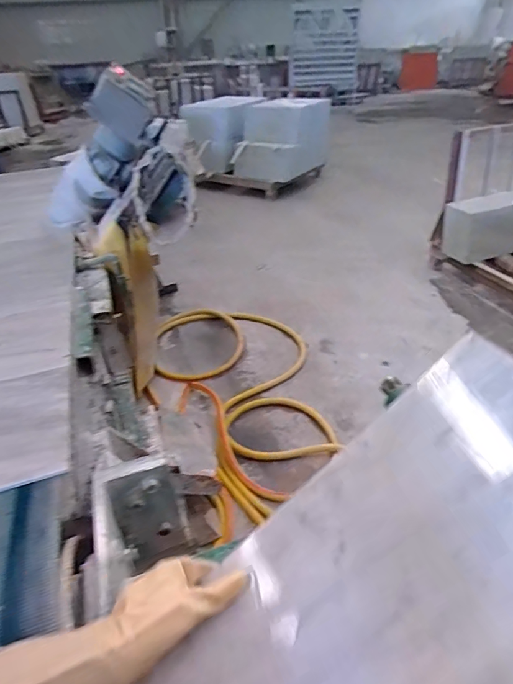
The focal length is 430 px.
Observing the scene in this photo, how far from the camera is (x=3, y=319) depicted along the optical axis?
3.500 ft

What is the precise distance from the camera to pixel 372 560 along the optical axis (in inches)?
16.14

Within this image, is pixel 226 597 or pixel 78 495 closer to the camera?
pixel 226 597

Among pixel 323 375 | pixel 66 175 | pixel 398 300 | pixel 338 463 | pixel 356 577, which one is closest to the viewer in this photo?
pixel 356 577

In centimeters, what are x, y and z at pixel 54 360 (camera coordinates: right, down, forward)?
(-45.7, 4.1, 96.8)

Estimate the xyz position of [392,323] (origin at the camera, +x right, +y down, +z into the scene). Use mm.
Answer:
(782, -106, 2467)

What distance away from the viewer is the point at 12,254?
51.53 inches

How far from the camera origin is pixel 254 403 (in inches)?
74.61

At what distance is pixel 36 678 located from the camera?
13.17 inches

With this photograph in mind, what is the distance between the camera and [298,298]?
2548 mm

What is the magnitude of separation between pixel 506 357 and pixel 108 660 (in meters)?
0.49

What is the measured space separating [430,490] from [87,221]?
1464 mm

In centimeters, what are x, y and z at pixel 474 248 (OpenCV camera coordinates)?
(124.5, -53.3, 244.0)

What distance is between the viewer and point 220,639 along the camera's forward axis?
41.0 cm

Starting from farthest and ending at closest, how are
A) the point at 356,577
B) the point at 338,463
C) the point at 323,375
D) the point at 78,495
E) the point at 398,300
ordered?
the point at 398,300 > the point at 323,375 > the point at 78,495 > the point at 338,463 > the point at 356,577

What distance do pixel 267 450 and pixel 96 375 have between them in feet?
2.75

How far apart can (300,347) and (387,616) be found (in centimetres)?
175.9

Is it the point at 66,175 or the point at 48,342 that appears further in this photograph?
the point at 66,175

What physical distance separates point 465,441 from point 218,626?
30.8 cm

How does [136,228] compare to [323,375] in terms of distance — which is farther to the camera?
[323,375]

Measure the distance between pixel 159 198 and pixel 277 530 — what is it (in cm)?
140.7

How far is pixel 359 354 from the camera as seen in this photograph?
2268 millimetres

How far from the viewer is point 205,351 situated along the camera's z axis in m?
2.17
